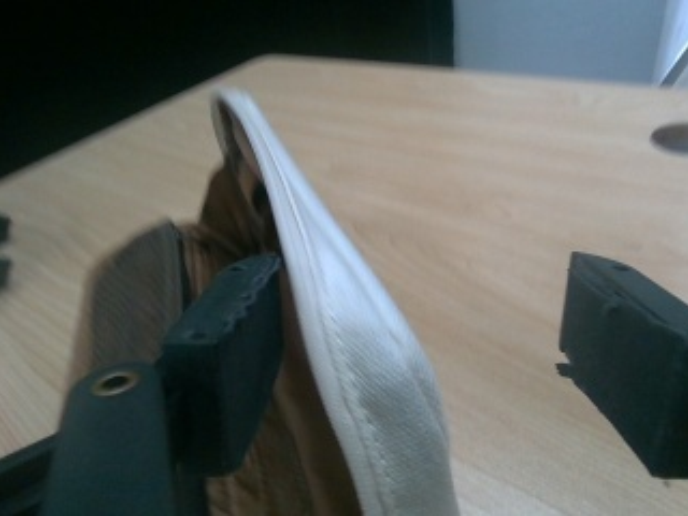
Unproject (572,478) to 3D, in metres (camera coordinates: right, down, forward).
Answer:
(0.081, 0.078, 0.159)

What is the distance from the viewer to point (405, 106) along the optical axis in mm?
445

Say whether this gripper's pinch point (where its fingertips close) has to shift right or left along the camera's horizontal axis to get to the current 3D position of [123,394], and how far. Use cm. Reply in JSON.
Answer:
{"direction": "left", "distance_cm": 4.7}

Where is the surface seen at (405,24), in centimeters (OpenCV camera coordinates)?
(19.9, -75.1, 148.7)

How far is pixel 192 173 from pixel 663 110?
15.39 inches

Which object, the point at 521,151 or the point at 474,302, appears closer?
the point at 474,302

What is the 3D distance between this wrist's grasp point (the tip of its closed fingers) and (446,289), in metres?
0.139

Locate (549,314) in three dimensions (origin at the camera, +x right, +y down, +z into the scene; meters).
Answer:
(0.098, 0.027, 0.216)

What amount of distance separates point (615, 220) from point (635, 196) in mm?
29

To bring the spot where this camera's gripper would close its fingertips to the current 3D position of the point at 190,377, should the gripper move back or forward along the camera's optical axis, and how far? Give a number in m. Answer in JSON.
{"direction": "back", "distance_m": 0.042}

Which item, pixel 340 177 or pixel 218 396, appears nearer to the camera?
pixel 218 396

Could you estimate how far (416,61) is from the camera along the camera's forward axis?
157.8cm

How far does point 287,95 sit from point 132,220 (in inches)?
9.61

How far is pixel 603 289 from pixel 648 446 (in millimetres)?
27

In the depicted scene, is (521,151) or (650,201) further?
(521,151)

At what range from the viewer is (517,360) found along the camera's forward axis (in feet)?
0.662

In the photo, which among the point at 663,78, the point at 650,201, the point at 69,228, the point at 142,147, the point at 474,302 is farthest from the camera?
the point at 663,78

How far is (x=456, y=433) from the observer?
0.183 metres

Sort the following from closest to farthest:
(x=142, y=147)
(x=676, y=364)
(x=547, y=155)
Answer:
(x=676, y=364), (x=547, y=155), (x=142, y=147)

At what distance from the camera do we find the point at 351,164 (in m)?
0.374

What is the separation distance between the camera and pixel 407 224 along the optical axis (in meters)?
0.296

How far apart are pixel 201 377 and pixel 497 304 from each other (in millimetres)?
187

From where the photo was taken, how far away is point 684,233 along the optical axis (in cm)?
23.6

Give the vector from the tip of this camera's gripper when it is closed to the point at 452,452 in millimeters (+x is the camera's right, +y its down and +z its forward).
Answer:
(24, 69, 66)

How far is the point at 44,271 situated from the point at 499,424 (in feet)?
1.072

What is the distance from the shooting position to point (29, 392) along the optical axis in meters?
0.255

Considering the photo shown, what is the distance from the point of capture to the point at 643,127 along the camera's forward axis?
1.070 feet
